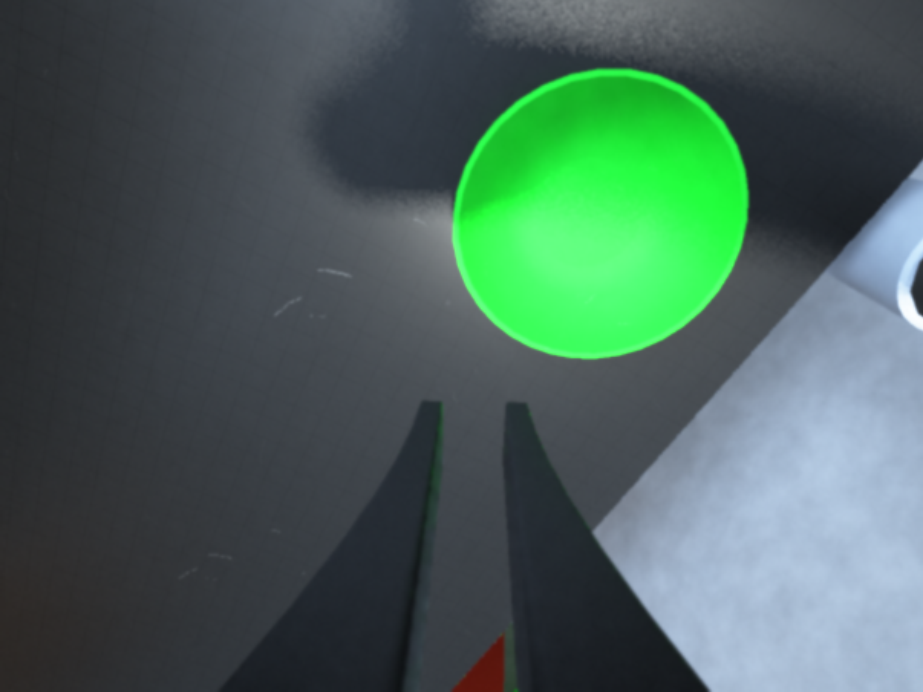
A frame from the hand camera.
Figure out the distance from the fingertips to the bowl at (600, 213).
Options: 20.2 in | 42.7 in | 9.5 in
9.5 in
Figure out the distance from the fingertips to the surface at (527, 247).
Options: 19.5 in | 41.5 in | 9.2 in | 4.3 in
9.2 in
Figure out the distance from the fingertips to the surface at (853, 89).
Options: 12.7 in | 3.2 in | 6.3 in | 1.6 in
12.7 in
